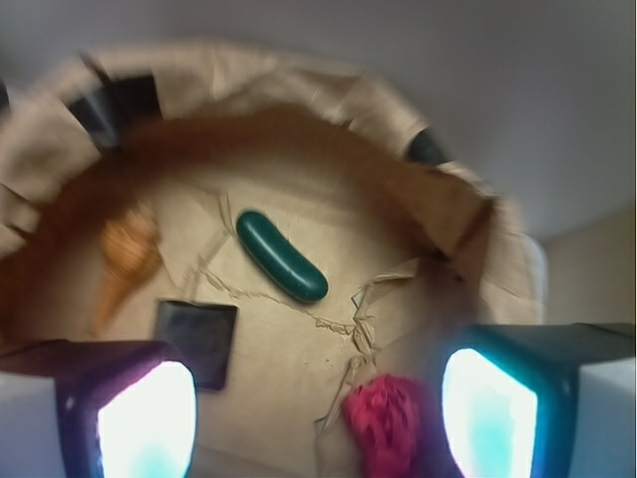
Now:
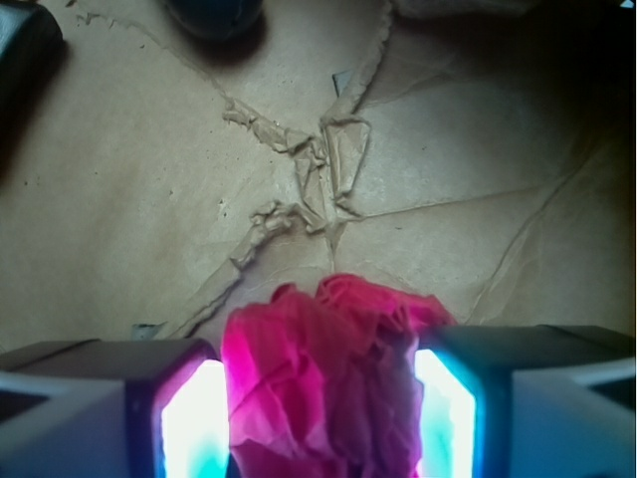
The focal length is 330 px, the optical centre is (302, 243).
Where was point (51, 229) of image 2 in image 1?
[259, 397]
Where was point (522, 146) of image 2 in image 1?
[428, 303]
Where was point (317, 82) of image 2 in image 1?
[346, 299]
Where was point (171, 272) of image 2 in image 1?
[317, 397]
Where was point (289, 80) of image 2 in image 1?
[335, 301]
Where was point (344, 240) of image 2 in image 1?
[377, 360]
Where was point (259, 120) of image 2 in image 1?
[332, 324]
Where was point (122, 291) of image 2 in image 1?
[299, 412]
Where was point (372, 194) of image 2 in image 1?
[382, 339]
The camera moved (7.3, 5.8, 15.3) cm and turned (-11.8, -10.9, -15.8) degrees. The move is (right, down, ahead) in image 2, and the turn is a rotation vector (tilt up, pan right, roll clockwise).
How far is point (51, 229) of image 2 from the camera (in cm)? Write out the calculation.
Same point in image 1: (259, 397)
Lens distortion: too large to triangulate
Depth ≈ 10.1 cm
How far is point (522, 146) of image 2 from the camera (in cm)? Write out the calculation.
Same point in image 1: (428, 303)
Lens distortion: too large to triangulate
Depth ≈ 9.8 cm
